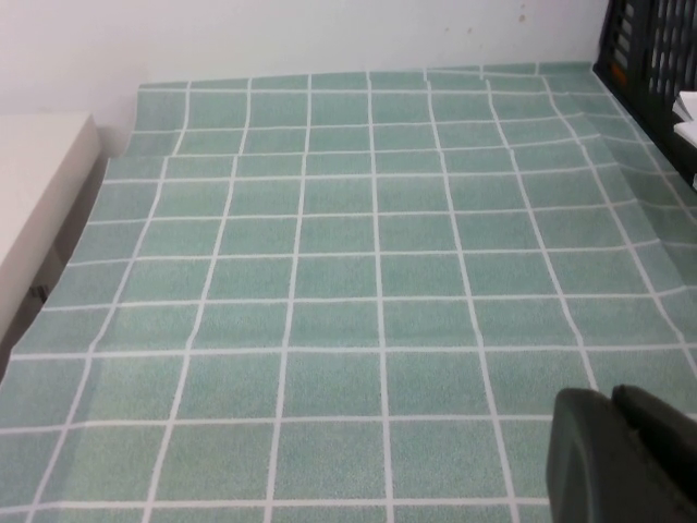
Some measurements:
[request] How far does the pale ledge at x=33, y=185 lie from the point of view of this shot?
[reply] ~0.466 m
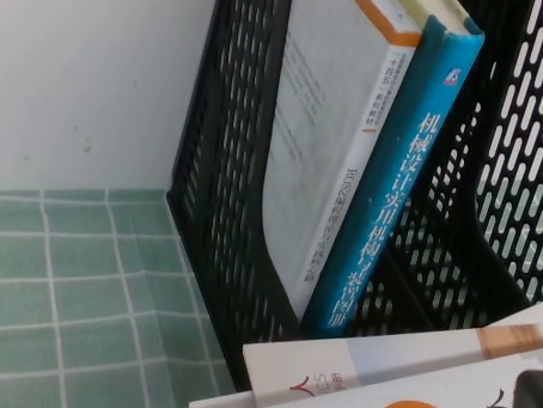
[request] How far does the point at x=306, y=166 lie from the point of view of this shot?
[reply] ~0.384 m
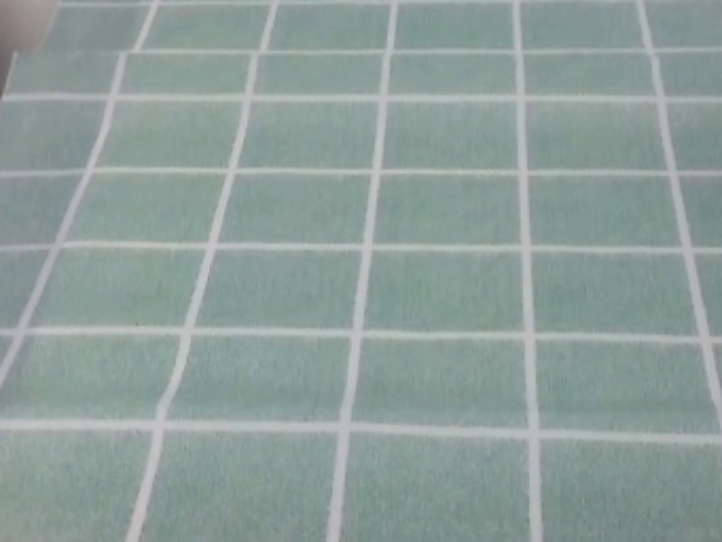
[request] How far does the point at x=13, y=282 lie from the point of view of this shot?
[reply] ~0.397 m
